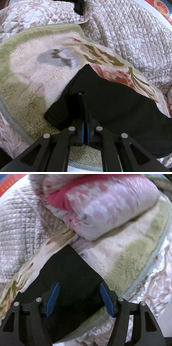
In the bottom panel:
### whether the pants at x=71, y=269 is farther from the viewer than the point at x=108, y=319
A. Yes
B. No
A. Yes

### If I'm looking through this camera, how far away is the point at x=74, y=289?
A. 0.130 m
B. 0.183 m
A. 0.130 m

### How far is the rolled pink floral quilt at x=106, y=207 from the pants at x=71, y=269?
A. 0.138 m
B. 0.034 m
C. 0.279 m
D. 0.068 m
A. 0.138 m

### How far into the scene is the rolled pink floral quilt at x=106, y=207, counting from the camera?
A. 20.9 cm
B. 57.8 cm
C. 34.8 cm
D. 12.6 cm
D. 12.6 cm

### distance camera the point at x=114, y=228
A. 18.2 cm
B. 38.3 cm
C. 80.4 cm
A. 18.2 cm

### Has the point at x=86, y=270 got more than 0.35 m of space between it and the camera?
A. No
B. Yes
A. No

